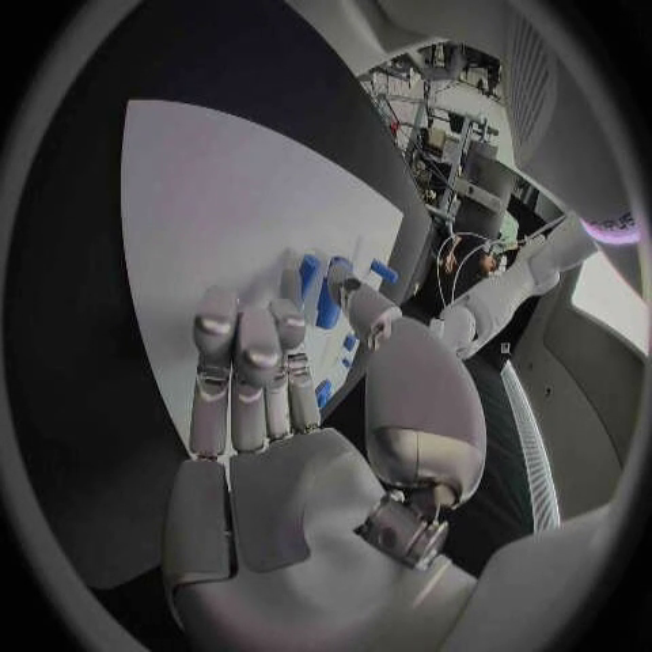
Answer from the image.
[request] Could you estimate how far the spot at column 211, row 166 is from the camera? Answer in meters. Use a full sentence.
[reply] Seen from the camera, the spot at column 211, row 166 lies at a depth of 0.075 meters.
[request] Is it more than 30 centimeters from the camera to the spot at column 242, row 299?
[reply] no
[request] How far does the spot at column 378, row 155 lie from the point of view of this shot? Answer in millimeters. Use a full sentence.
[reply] The distance between the lens and the spot at column 378, row 155 is 177 millimeters.
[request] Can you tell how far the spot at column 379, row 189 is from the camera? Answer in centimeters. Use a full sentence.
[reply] The range from the camera to the spot at column 379, row 189 is 21.3 centimeters.
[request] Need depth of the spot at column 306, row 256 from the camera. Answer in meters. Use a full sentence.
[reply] Looking through the camera, the spot at column 306, row 256 is about 0.155 meters away.
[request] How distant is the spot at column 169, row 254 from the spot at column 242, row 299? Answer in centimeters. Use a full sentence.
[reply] A string stretched from the spot at column 242, row 299 to the spot at column 169, row 254 would measure 6.2 centimeters.
